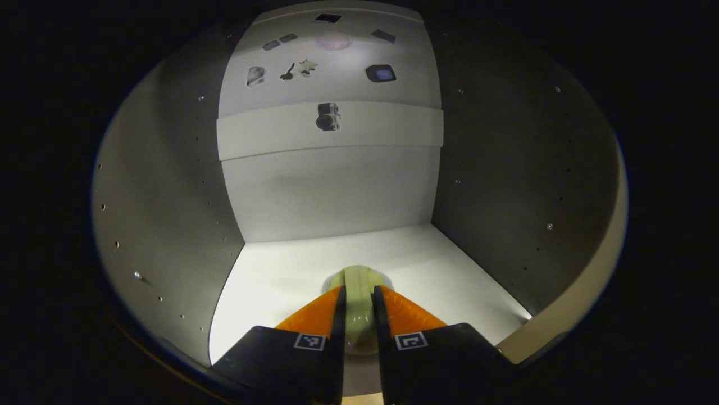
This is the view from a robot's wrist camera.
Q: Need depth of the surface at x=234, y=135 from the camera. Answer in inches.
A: The camera is 7.7 in from the surface at x=234, y=135.
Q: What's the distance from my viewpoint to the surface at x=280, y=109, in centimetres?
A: Around 19.8 cm.
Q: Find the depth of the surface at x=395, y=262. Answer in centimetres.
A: The depth is 23.2 cm.
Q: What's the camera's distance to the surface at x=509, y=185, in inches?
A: 6.0 in, roughly.
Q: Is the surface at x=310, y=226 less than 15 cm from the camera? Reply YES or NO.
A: NO
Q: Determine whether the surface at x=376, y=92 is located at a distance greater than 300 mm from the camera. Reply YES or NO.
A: NO
